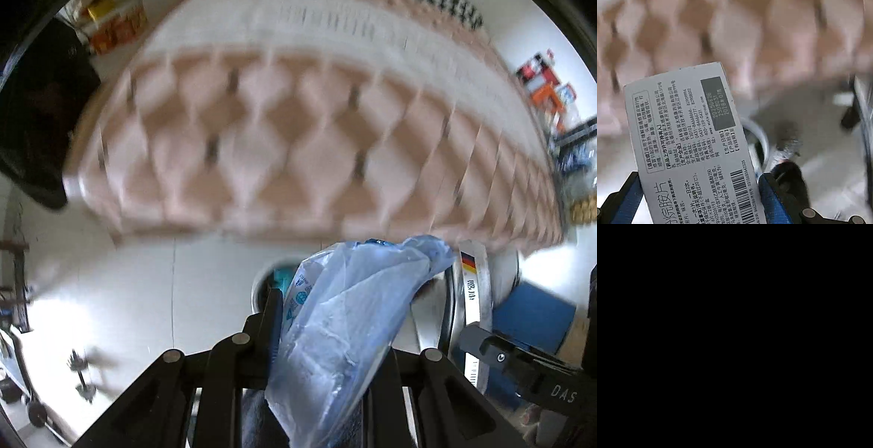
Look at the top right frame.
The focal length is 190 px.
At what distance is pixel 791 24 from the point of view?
0.14m

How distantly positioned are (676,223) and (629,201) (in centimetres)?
3.1

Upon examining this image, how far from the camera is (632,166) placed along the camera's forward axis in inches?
38.12

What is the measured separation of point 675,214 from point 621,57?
168 mm

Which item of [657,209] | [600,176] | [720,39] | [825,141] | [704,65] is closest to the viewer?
[657,209]

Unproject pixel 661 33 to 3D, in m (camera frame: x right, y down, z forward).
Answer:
(-0.069, -0.079, 0.161)

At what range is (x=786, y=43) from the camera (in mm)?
148

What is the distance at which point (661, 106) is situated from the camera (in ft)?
0.35

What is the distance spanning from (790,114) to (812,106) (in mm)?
120

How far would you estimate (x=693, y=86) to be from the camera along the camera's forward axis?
0.376 feet

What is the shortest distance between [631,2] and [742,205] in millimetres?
240

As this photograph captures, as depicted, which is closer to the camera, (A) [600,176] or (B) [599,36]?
(B) [599,36]

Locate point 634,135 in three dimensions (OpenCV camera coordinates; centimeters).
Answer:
(-6.0, 1.3, 9.9)

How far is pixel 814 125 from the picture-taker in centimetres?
82.8

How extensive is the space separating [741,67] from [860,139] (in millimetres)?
908

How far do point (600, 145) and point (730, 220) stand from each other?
51.57 inches

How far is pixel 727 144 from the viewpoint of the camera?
0.11 m

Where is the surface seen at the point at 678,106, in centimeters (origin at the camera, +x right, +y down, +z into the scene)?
(-3.4, -0.4, 10.9)

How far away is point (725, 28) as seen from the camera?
15.1 centimetres

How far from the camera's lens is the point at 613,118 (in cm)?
20.8

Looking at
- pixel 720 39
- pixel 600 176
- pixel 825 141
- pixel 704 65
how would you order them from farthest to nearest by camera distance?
pixel 600 176, pixel 825 141, pixel 720 39, pixel 704 65

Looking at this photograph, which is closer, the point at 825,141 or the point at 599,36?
the point at 599,36
